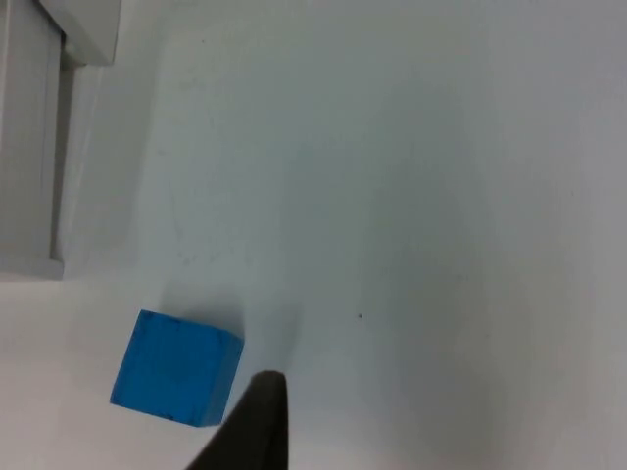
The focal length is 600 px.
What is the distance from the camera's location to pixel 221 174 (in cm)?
38.1

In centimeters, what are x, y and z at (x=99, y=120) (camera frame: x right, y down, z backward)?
(-14.2, -8.7, -40.0)

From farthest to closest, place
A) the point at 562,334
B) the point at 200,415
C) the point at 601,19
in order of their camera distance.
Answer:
the point at 601,19 > the point at 562,334 > the point at 200,415

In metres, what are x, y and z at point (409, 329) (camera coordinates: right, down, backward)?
(0.056, 0.044, -0.343)

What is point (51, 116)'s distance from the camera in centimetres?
37.5

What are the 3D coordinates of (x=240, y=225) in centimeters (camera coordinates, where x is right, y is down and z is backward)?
(-4.5, -1.7, -37.0)

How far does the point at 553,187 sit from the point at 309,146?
5.91 inches

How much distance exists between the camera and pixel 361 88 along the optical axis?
15.33 inches

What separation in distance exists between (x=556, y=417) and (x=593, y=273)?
0.084 meters

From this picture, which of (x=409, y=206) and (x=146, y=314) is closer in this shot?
(x=146, y=314)

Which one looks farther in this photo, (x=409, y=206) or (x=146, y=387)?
(x=409, y=206)

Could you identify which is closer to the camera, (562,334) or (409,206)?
(562,334)

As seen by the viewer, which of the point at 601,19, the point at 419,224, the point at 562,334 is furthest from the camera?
the point at 601,19

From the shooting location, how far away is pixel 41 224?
361 mm

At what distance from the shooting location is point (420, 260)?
0.353m

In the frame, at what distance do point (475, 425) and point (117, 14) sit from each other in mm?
353

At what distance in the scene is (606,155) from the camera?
0.362 metres

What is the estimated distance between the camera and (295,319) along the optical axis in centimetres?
35.0

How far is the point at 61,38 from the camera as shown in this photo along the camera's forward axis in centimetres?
38.4

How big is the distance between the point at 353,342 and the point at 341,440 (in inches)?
2.12

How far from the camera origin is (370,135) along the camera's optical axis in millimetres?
379

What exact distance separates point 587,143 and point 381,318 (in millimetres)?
165
